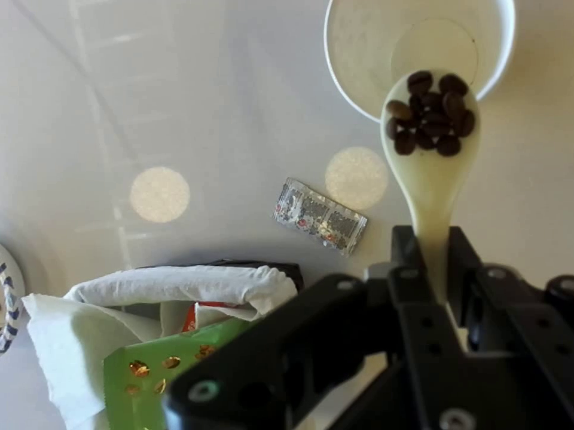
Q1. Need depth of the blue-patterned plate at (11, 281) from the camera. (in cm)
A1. 41cm

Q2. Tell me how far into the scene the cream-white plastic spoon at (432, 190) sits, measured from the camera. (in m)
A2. 0.16m

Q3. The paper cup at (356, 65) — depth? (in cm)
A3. 24cm

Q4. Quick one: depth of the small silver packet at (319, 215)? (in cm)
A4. 35cm

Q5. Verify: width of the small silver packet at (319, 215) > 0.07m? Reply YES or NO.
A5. NO

